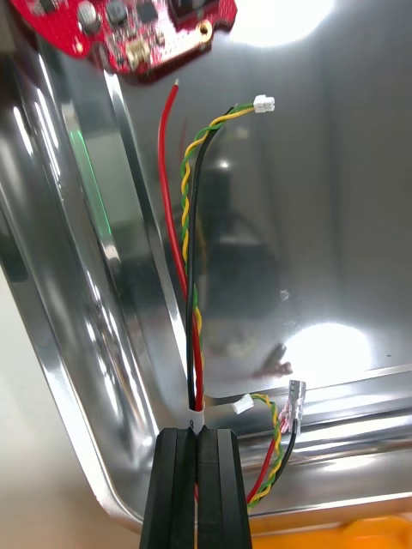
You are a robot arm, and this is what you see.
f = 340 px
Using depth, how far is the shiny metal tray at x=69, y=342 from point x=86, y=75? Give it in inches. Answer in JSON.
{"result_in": 4.3}
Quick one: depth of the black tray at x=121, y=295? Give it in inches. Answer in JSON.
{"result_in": null}
